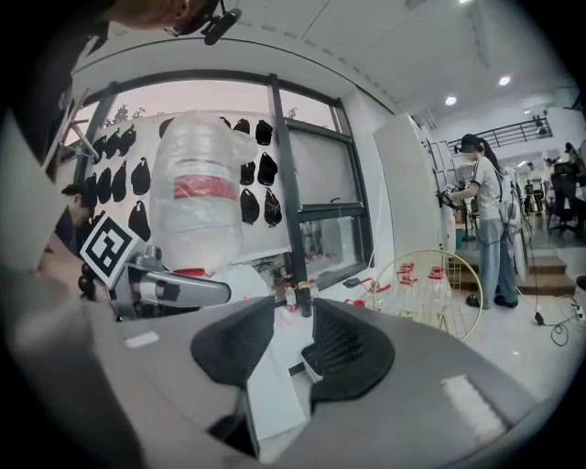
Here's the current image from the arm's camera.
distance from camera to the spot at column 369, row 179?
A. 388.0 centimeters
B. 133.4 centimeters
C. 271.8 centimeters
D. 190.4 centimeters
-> B
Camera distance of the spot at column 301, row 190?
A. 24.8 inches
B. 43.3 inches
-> B
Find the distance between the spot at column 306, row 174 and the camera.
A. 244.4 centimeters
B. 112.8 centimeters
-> B
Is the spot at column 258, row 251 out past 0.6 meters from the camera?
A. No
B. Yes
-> B
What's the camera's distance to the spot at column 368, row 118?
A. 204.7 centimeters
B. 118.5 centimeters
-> B
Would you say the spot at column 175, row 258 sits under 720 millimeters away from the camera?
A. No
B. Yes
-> B
